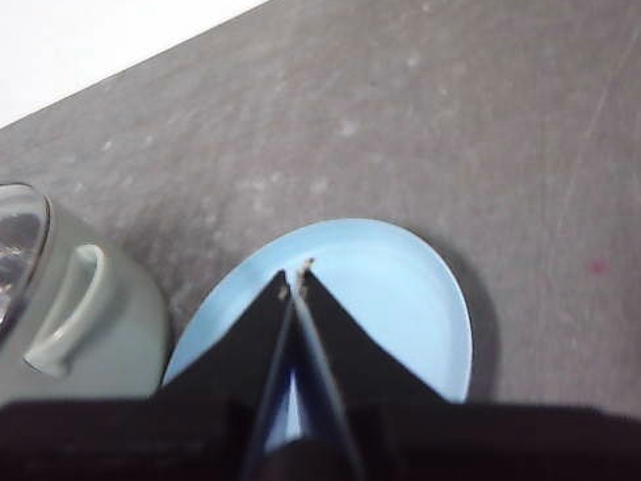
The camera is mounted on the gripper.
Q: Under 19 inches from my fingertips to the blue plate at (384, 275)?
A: Yes
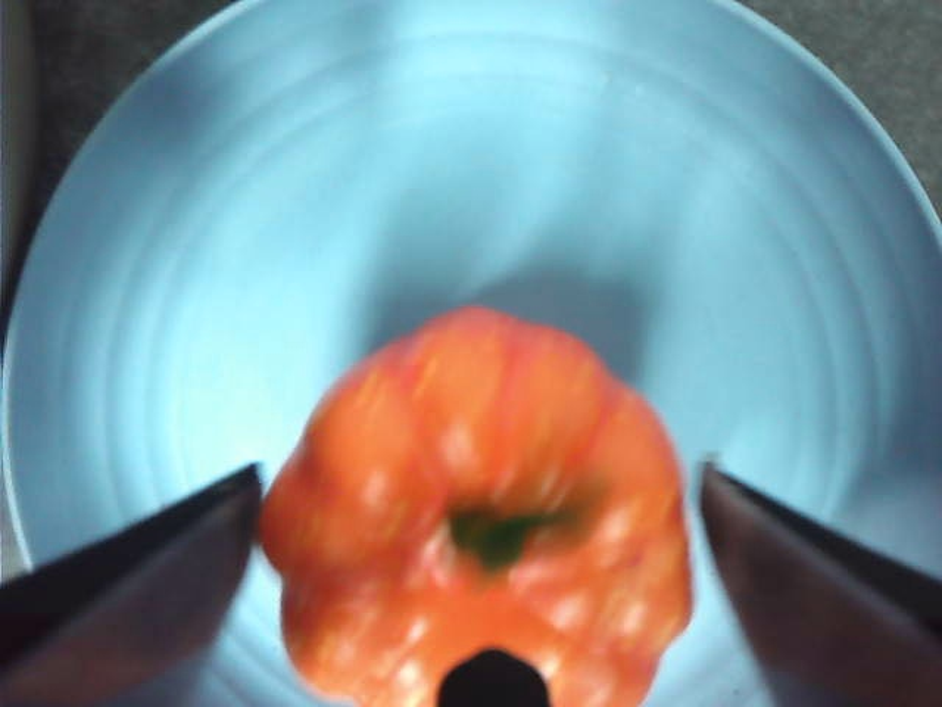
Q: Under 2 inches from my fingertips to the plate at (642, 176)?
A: No
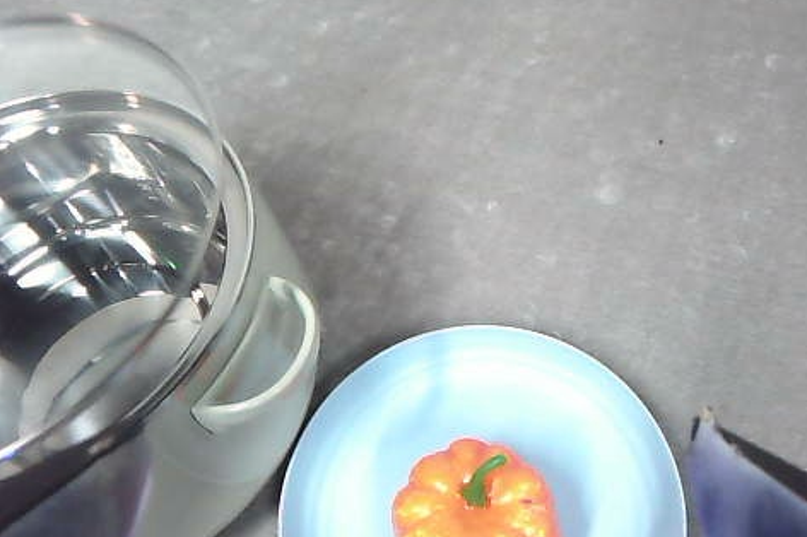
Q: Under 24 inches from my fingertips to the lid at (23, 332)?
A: Yes
